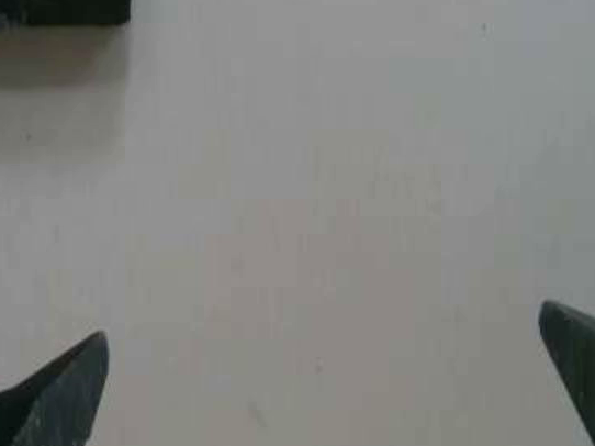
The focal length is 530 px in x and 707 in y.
> Looking at this photo, is the surface at (x=507, y=334) or the surface at (x=261, y=79) farther from where the picture was taken?
The surface at (x=507, y=334)
> If I drew a straight line from the surface at (x=507, y=283) to the surface at (x=365, y=263), how long would it be?
13.9 cm
> Please tell me the depth of the surface at (x=255, y=354) as seen from the camera.
51.6 cm
